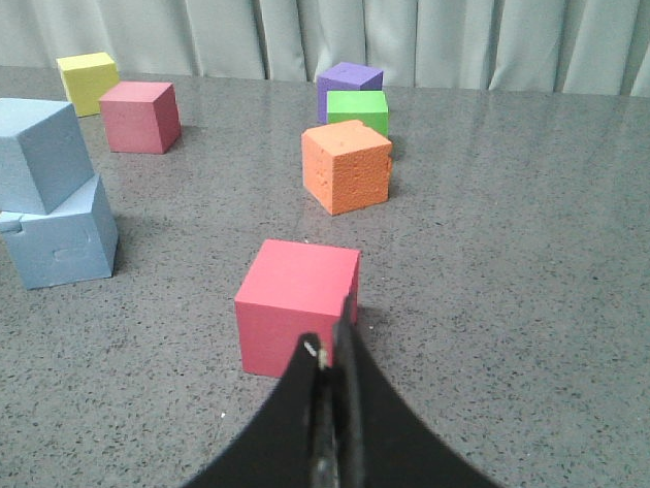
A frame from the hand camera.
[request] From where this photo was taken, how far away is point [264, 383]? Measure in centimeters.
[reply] 31.0
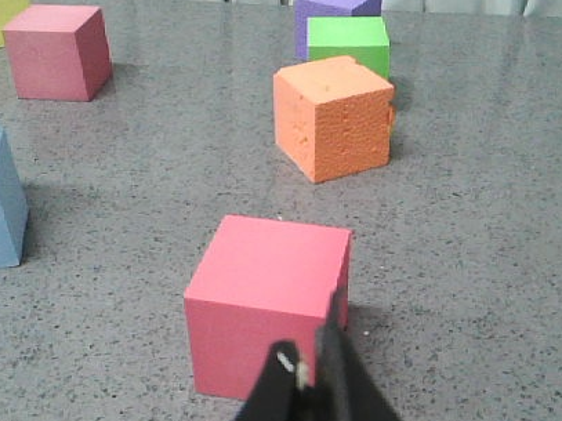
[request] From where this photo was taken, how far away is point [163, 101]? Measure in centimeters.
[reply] 57.2
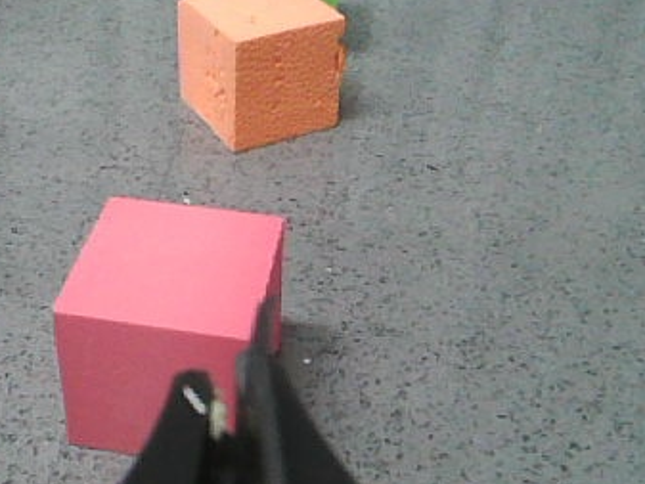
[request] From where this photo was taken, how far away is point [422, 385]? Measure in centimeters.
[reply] 34.5
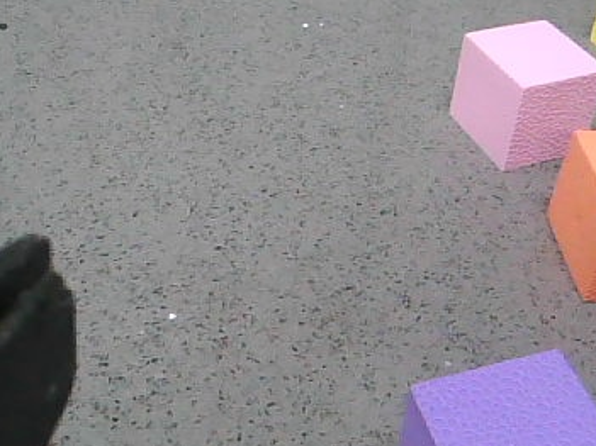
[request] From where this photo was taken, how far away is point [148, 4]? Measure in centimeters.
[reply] 59.8
